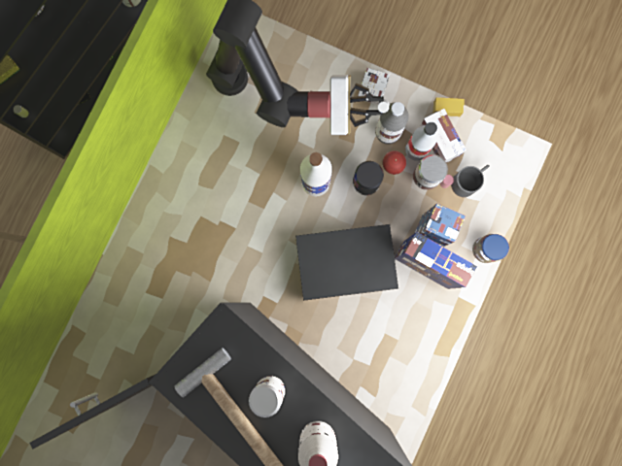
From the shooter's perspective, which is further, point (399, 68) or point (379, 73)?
point (399, 68)

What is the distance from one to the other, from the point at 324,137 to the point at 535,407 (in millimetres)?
1366

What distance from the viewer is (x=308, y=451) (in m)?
1.049

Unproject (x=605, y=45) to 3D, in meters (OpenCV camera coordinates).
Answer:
(1.156, -0.737, 2.582)

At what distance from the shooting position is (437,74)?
2.574m

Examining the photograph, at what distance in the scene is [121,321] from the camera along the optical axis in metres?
1.751

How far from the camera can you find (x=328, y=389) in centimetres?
135.6

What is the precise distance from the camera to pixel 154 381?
122.2 centimetres

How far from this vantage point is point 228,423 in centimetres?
121.4

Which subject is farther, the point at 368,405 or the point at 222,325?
the point at 368,405

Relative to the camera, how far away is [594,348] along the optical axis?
2.461 m

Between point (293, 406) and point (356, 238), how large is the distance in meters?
0.598

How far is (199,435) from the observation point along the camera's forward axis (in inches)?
67.69

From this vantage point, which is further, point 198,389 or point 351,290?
point 351,290

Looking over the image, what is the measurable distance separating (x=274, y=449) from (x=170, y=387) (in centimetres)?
22.3

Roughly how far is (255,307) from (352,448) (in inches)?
23.84

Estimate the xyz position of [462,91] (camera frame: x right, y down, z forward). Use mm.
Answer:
(589, -551, 2566)
